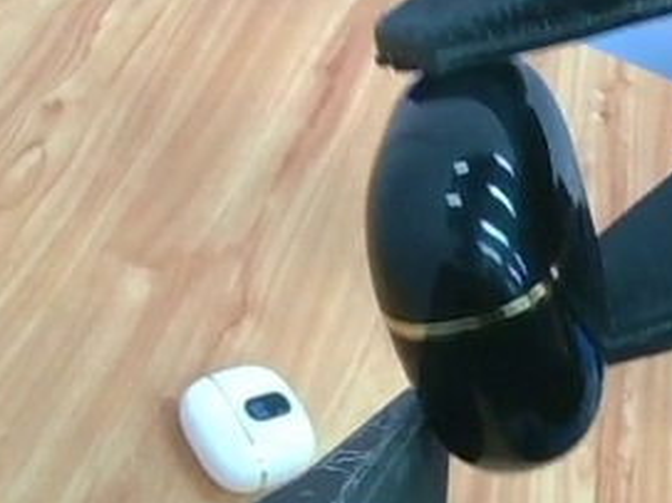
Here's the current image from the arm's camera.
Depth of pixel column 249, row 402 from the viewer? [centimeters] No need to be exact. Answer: 45
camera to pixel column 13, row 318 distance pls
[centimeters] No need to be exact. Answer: 49
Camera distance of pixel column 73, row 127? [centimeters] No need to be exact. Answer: 57
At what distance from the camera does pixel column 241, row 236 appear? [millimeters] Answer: 549
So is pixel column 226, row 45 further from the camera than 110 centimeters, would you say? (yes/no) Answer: no
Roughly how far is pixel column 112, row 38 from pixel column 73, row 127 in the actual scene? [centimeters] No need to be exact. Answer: 8
